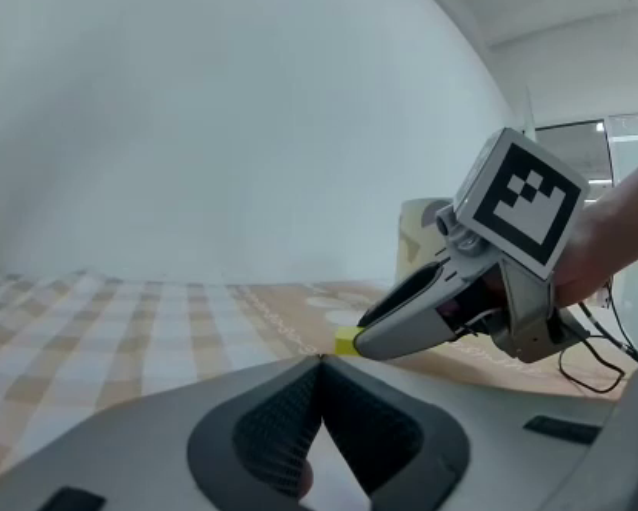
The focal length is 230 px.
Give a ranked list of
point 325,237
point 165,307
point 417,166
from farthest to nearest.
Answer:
point 417,166, point 325,237, point 165,307

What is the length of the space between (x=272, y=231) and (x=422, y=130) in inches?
29.37

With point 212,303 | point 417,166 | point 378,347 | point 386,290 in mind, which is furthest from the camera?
point 417,166

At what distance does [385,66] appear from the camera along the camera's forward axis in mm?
669

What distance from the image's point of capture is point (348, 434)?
80mm

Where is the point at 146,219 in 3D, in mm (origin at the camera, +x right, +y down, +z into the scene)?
(-319, -62, 371)

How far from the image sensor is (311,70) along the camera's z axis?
516 millimetres

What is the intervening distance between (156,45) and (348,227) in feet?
2.092

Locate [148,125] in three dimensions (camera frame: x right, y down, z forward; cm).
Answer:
(-33.0, -24.1, 34.6)

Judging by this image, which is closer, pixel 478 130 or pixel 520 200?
pixel 520 200

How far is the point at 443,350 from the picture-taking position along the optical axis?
0.237 m

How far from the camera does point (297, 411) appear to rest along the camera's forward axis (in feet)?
0.272

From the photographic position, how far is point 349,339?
18.8cm

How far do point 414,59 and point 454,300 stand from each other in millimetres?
1141

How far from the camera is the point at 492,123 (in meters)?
1.362

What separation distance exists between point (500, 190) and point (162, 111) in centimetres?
53.7

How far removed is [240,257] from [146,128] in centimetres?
32.1

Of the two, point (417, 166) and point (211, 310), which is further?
point (417, 166)

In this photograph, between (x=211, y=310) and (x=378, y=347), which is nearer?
(x=378, y=347)

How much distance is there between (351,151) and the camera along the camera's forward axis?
613mm

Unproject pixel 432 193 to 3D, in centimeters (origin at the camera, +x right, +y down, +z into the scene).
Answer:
(46.6, -25.1, 86.3)

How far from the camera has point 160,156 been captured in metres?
0.369

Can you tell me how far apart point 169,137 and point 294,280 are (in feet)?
1.340
